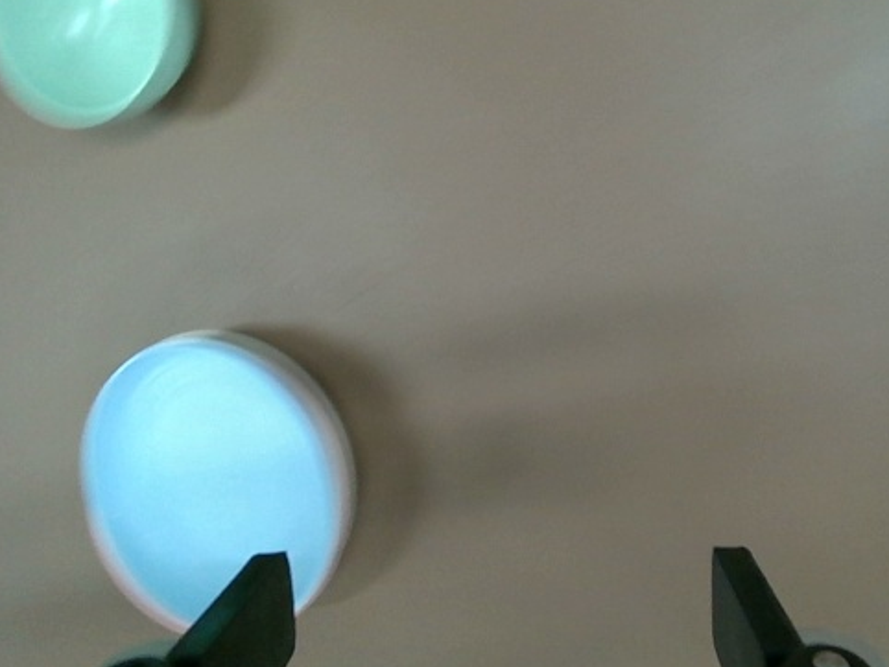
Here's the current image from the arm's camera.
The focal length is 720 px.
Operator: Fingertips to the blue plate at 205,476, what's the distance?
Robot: 370 millimetres.
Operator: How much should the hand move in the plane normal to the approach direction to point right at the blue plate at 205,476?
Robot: 211 millimetres left, 87 millimetres down.
